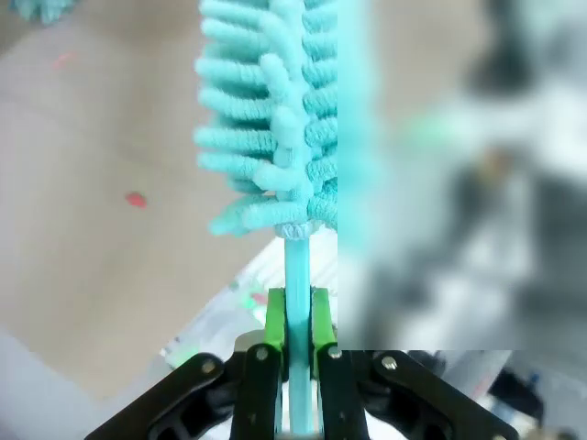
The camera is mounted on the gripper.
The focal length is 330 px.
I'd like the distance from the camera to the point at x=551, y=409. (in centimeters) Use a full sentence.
From where the picture was taken, the point at x=551, y=409 is about 146.3 centimeters away.

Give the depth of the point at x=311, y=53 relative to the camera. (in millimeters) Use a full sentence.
The point at x=311, y=53 sits 99 millimeters from the camera.

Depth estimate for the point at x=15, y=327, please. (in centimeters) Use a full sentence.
The point at x=15, y=327 sits 30.5 centimeters from the camera.

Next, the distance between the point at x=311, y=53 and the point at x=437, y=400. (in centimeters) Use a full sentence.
The point at x=311, y=53 and the point at x=437, y=400 sit about 11.4 centimeters from each other.

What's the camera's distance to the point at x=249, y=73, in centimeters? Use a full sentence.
The point at x=249, y=73 has a depth from the camera of 9.8 centimeters.

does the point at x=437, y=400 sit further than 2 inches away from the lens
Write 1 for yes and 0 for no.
1

